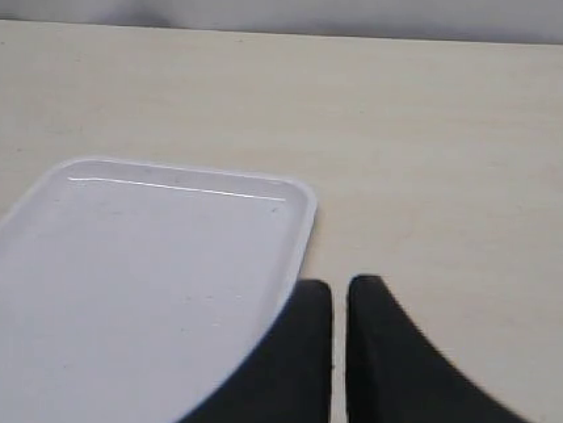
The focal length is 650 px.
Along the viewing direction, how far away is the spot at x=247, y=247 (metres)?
0.422 metres
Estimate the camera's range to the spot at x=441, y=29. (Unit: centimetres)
68.8 centimetres
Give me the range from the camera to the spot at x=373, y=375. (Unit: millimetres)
83 millimetres
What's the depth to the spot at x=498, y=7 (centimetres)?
66.3 centimetres
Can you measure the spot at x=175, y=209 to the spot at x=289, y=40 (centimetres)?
30.6 centimetres
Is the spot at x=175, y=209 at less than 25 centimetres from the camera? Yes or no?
No
